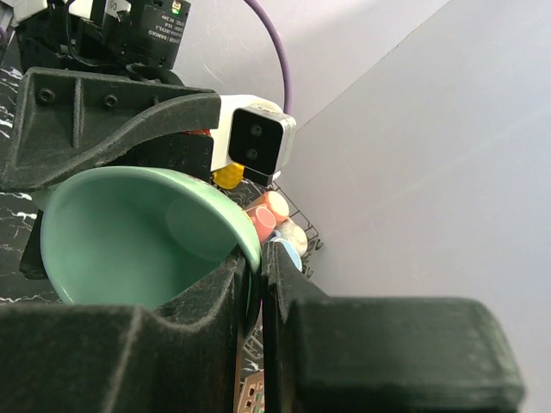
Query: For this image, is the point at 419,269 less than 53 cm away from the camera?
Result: No.
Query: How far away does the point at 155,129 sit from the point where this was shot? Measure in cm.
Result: Roughly 18.4 cm.
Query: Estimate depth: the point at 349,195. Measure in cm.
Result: I'd say 91.0 cm.
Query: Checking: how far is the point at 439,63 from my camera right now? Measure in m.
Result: Estimated at 0.826 m.
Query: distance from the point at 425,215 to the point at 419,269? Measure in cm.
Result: It's about 12.3 cm.
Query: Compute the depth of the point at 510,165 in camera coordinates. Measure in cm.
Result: The camera is 67.2 cm from the point at 510,165.
